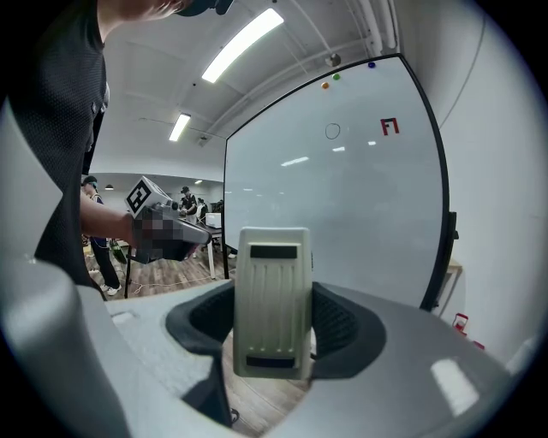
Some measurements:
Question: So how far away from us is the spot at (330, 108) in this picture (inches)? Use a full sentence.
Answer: The distance from the camera to the spot at (330, 108) is 14.9 in.

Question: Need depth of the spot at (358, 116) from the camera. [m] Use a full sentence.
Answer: From the viewpoint of this photo, the spot at (358, 116) is 0.317 m away.

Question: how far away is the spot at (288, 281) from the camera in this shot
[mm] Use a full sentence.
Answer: The distance from the camera to the spot at (288, 281) is 76 mm.

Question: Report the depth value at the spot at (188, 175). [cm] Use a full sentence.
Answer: The spot at (188, 175) has a depth from the camera of 400.2 cm.

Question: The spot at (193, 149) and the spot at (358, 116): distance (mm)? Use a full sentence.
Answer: From the spot at (193, 149) to the spot at (358, 116) it is 5254 mm.

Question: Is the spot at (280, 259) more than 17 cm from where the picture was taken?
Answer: nope

